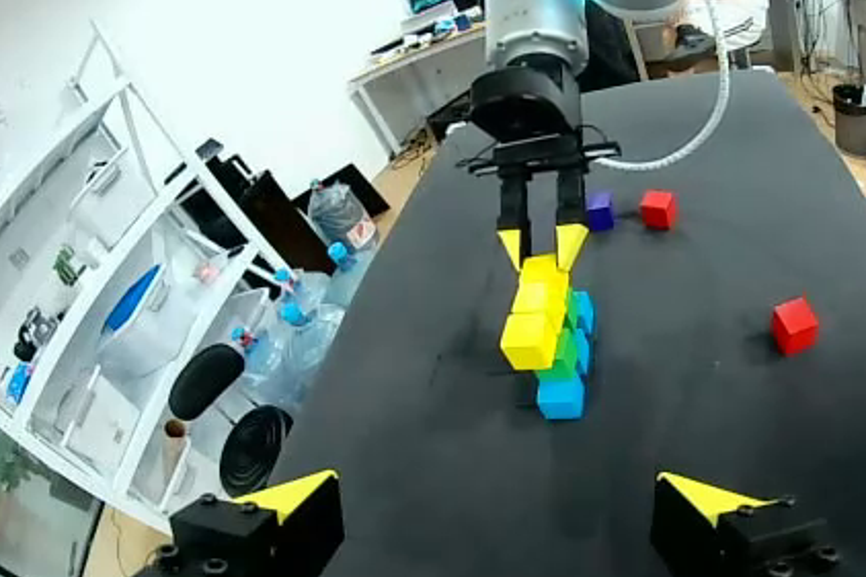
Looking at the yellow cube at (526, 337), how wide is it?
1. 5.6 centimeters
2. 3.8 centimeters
2

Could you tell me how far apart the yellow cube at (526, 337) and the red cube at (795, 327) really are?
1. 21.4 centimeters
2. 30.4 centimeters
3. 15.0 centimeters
1

